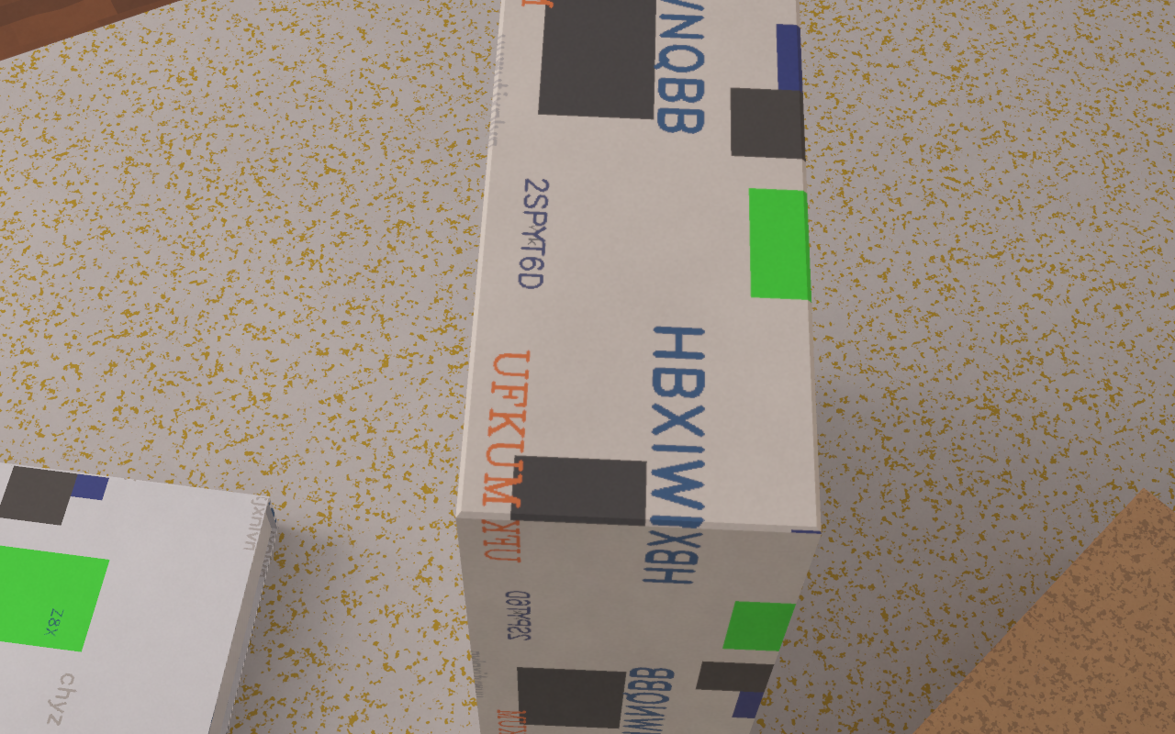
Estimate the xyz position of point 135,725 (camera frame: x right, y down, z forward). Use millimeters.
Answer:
(-143, 113, 499)

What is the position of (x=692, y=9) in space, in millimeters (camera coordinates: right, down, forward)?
(20, -67, 294)

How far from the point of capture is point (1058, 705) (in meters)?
0.472

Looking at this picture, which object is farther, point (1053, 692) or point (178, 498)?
point (178, 498)

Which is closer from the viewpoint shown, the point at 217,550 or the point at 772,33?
the point at 772,33

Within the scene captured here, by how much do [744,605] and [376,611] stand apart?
29.9cm

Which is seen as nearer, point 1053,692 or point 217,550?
point 1053,692

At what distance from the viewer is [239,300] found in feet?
1.996

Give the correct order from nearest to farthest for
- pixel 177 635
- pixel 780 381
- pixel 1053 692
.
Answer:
1. pixel 780 381
2. pixel 1053 692
3. pixel 177 635

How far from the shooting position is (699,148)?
0.911 ft

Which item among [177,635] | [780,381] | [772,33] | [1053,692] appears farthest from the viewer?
[177,635]

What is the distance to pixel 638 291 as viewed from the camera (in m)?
0.262

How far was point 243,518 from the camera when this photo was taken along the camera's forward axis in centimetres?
53.6

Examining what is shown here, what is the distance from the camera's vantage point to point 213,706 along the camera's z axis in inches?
19.78

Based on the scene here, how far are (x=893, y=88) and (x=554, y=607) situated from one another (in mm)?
451

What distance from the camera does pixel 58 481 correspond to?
0.541 m

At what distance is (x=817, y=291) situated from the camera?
2.023ft

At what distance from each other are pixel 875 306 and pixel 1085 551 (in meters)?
0.149

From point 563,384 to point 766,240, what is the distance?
0.045 metres

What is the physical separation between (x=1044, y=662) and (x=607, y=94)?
275mm

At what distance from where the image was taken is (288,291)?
2.005 feet

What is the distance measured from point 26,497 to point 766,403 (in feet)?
1.191

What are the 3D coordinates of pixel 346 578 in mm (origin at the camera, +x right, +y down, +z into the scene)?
(-84, 74, 551)
